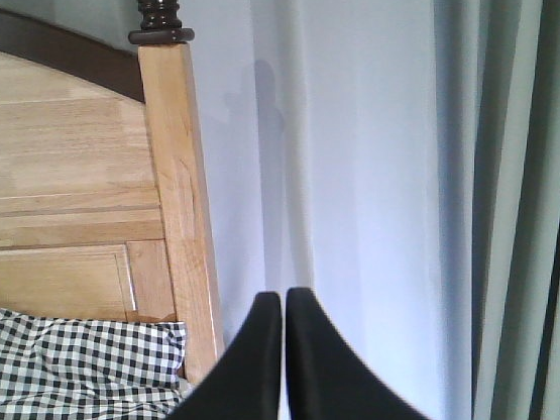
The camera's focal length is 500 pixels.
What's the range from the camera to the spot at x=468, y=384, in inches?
About 42.0 in
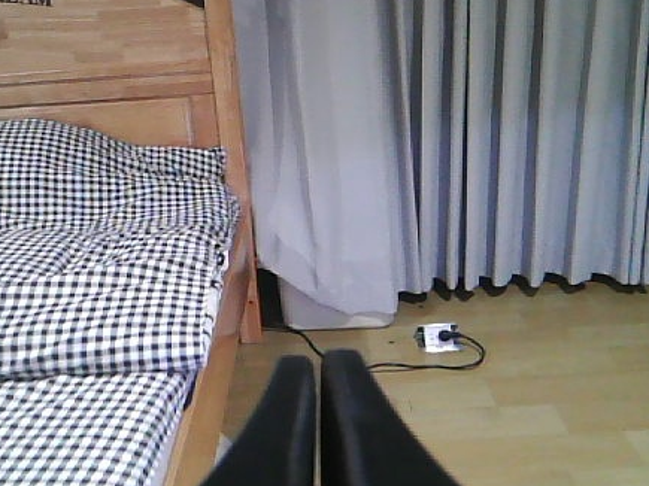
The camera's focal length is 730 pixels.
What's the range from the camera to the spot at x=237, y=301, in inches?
About 68.2 in
